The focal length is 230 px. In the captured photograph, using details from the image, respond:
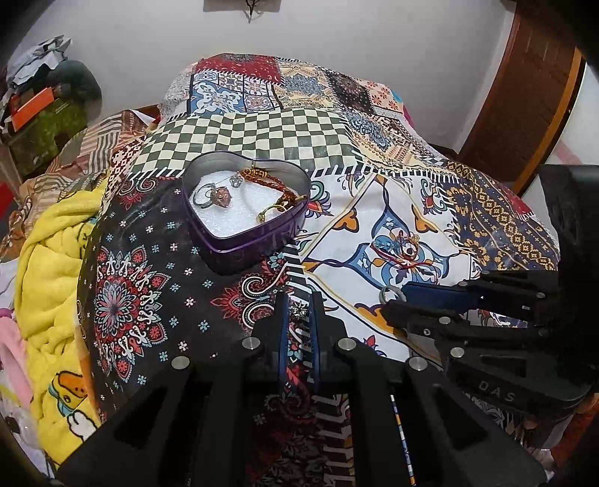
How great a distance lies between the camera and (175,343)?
110mm

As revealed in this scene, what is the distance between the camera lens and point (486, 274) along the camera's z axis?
0.425 feet

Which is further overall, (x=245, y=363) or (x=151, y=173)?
(x=151, y=173)

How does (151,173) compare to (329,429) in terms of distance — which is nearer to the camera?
(329,429)

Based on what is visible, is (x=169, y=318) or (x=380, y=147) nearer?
(x=169, y=318)

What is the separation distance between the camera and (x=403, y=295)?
15.7 centimetres

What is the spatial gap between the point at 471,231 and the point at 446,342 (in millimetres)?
217

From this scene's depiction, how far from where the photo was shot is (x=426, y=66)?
1132 millimetres

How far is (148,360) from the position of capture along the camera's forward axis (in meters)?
0.10

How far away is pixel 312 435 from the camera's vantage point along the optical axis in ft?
0.27

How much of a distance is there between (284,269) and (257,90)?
514mm

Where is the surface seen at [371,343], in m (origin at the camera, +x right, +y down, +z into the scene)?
(0.043, 0.063, 0.127)

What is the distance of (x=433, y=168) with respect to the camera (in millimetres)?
250

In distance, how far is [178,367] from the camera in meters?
0.06

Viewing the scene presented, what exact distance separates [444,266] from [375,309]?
9.5 cm

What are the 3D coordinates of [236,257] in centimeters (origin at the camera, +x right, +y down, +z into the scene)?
(-3.9, 1.0, 13.6)

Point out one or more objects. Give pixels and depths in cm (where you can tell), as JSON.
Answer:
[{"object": "pink-stone ring", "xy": [218, 197]}, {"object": "purple heart-shaped tin", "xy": [261, 242], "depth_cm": 14.2}, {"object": "wooden door", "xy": [524, 94]}, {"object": "red braided bracelet", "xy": [269, 180]}, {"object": "yellow towel", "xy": [52, 262]}]

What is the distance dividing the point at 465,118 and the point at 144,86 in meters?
2.60
